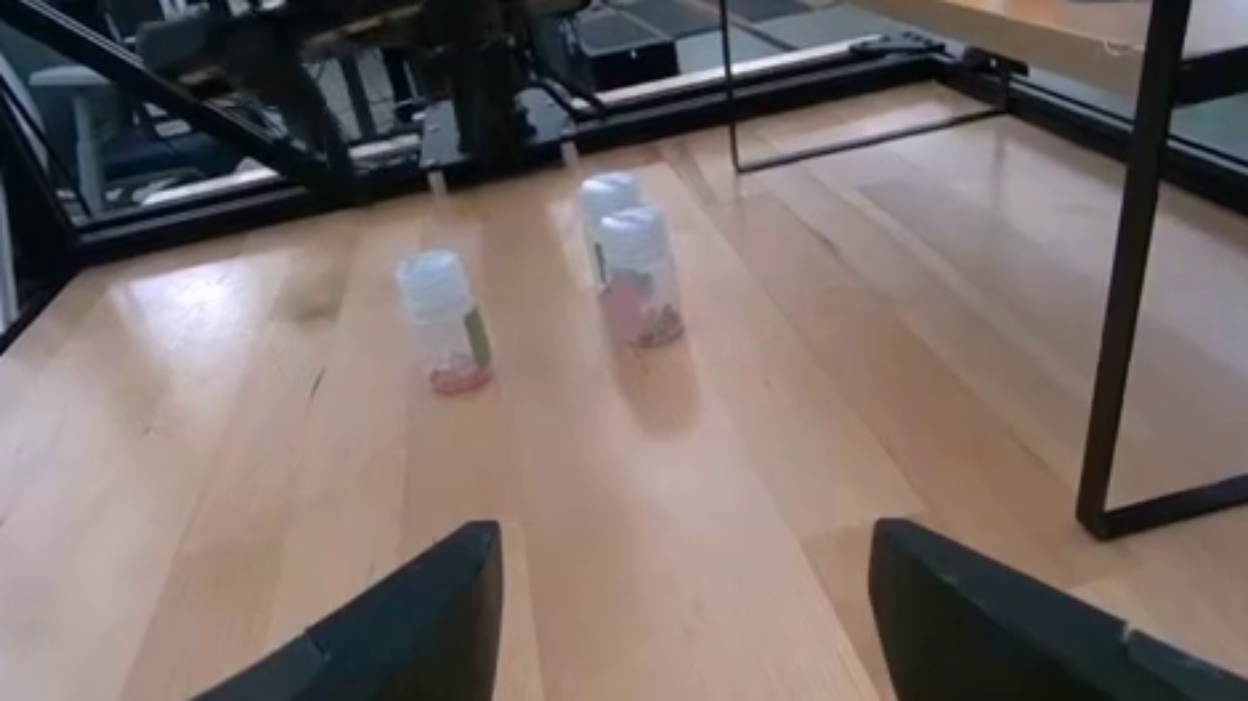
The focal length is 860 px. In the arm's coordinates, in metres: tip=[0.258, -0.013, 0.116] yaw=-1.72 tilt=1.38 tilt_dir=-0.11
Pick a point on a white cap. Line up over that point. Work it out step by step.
White cap: at (633, 229)
Going straight down, the gripper lands: below the image
Error right in the image ≈ -0.017 m
Error up in the image ≈ 0.300 m
Image right, in the arm's axes = (cos(yaw), sin(yaw)) = (cos(-1.72), sin(-1.72)) = (-0.149, -0.989)
Image up, in the arm's axes = (-sin(yaw), cos(yaw)) = (0.989, -0.149)
Move = error right × image right + error up × image up = -0.017 × (-0.149, -0.989) + 0.300 × (0.989, -0.149) = (0.299, -0.028) m
Goal = tip + move = (0.258, -0.013) + (0.299, -0.028) = (0.557, -0.041) m
Length of the move = √(0.299² + (-0.028)²) = 0.300 m
Lined up before the move (within 0.02 m)? 0.300 ≥ 0.02, so no
